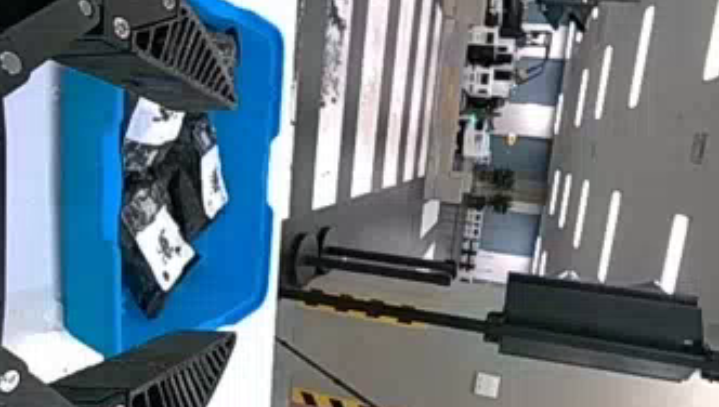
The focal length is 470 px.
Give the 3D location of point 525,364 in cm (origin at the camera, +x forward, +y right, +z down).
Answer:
(245.0, 90.3, 88.1)

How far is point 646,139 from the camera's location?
16.907 feet

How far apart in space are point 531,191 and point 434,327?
7.682 m

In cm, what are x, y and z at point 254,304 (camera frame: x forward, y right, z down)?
(56.4, -12.3, 12.0)

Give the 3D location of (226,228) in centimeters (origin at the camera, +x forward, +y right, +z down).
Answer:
(56.2, -15.4, 3.0)

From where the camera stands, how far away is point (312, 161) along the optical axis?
2806 millimetres

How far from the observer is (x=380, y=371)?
8.905ft

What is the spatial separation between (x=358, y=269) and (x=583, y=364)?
1341 millimetres

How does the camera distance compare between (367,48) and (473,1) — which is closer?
(367,48)

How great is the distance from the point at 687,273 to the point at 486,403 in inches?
89.90

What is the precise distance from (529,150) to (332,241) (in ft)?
23.981

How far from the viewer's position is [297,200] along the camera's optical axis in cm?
268.2

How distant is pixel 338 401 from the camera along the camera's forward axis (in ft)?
9.146

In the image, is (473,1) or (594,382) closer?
(594,382)

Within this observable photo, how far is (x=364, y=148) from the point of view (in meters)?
3.767

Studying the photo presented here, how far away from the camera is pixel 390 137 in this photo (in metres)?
4.550

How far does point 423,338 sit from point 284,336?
81.6cm

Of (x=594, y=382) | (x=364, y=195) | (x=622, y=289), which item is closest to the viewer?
(x=622, y=289)

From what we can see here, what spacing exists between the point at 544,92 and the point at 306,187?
7.993 meters

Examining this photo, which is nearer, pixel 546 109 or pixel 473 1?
pixel 473 1

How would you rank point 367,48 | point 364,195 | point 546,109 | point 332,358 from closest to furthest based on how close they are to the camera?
point 332,358
point 367,48
point 364,195
point 546,109

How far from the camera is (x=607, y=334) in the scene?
5.379 ft

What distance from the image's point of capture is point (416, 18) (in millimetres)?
4844
